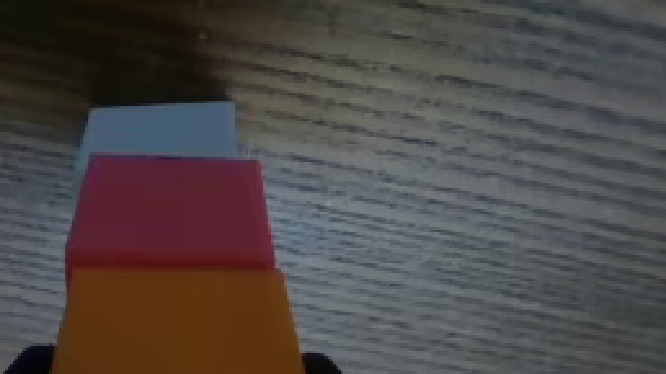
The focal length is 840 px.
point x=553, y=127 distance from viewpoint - 0.161 meters.
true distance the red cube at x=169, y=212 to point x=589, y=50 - 0.084 meters.
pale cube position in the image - x=151, y=130
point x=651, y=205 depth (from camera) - 0.172 meters.
